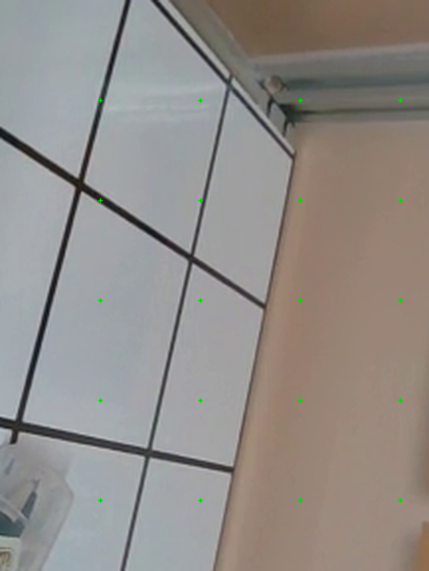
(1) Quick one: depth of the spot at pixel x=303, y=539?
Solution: approximately 48.0 cm
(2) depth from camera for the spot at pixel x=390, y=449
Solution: approximately 47.5 cm
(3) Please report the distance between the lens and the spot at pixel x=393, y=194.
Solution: approximately 51.9 cm
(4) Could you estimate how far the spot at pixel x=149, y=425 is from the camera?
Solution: approximately 38.3 cm
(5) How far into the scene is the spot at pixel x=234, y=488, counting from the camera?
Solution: approximately 50.8 cm
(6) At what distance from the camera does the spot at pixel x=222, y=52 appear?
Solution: approximately 42.0 cm
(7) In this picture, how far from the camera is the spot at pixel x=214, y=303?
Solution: approximately 43.2 cm
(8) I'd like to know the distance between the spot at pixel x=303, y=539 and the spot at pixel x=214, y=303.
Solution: approximately 15.9 cm
